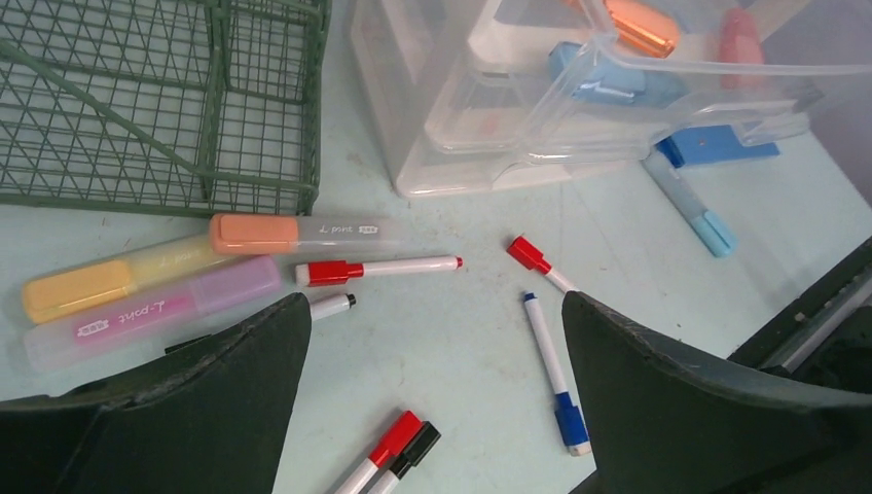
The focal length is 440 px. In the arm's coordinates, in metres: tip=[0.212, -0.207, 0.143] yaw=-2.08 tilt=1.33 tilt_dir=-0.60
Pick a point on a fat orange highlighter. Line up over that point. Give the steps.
Fat orange highlighter: pixel (80, 288)
Going straight down, the gripper lands at: (359, 368)
Error right in the picture ≈ -0.145 m
Error up in the picture ≈ 0.028 m
Picture right, in the arm's axes = (cos(yaw), sin(yaw)) = (cos(-2.08), sin(-2.08)) = (-0.487, -0.873)
Picture up, in the arm's axes = (-sin(yaw), cos(yaw)) = (0.873, -0.487)
Move = error right · picture right + error up · picture up = -0.145 · (-0.487, -0.873) + 0.028 · (0.873, -0.487) = (0.095, 0.113) m
Goal = tip + move = (0.212, -0.207) + (0.095, 0.113) = (0.307, -0.094) m
Distance to move = √(0.095² + 0.113²) = 0.148 m
Lined up to begin with (within 0.02 m)? 0.148 ≥ 0.02, so no
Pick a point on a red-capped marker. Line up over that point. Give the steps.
Red-capped marker: pixel (322, 273)
Going straight down, the gripper lands at: (359, 368)
Error right in the picture ≈ -0.028 m
Error up in the picture ≈ 0.053 m
Picture right, in the arm's axes = (cos(yaw), sin(yaw)) = (cos(-2.08), sin(-2.08)) = (-0.487, -0.873)
Picture up, in the arm's axes = (-sin(yaw), cos(yaw)) = (0.873, -0.487)
Move = error right · picture right + error up · picture up = -0.028 · (-0.487, -0.873) + 0.053 · (0.873, -0.487) = (0.060, -0.001) m
Goal = tip + move = (0.212, -0.207) + (0.060, -0.001) = (0.272, -0.208) m
Distance to move = √(0.060² + (-0.001)²) = 0.060 m
Lined up to begin with (within 0.02 m)? 0.060 ≥ 0.02, so no
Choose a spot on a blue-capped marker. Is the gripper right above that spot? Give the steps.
Blue-capped marker: pixel (571, 422)
Going straight down, the gripper lands at: (359, 368)
Error right in the picture ≈ 0.140 m
Error up in the picture ≈ -0.029 m
Picture right, in the arm's axes = (cos(yaw), sin(yaw)) = (cos(-2.08), sin(-2.08)) = (-0.487, -0.873)
Picture up, in the arm's axes = (-sin(yaw), cos(yaw)) = (0.873, -0.487)
Move = error right · picture right + error up · picture up = 0.140 · (-0.487, -0.873) + (-0.029) · (0.873, -0.487) = (-0.093, -0.108) m
Goal = tip + move = (0.212, -0.207) + (-0.093, -0.108) = (0.119, -0.315) m
Distance to move = √((-0.093)² + (-0.108)²) = 0.143 m
Lined up (within 0.02 m)? 0.143 ≥ 0.02, so no
